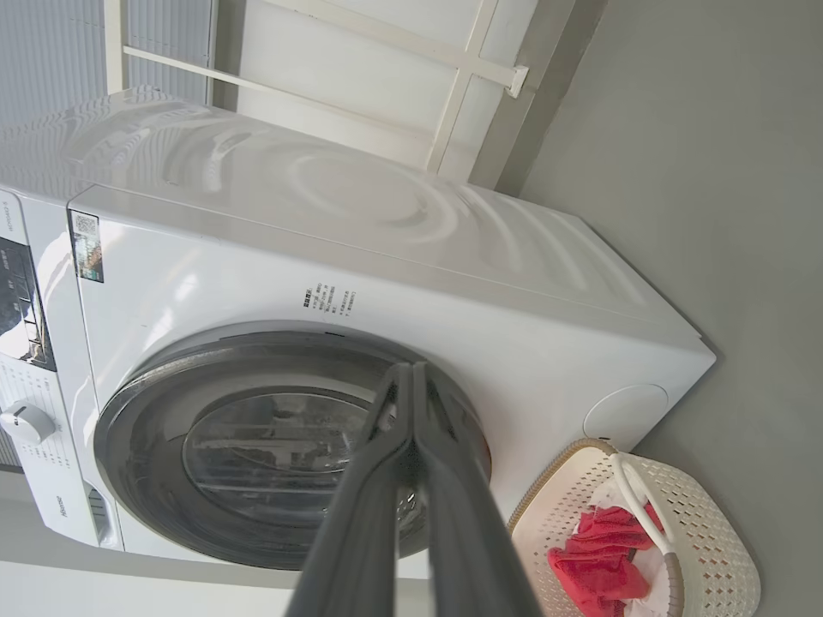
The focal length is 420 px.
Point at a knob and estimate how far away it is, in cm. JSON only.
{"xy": [27, 424], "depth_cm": 45.2}
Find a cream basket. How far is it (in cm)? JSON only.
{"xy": [717, 549], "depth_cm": 39.4}
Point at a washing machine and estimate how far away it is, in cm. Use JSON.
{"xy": [451, 283], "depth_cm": 44.7}
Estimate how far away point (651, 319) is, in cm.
54.0
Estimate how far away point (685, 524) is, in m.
0.412
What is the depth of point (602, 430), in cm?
53.5
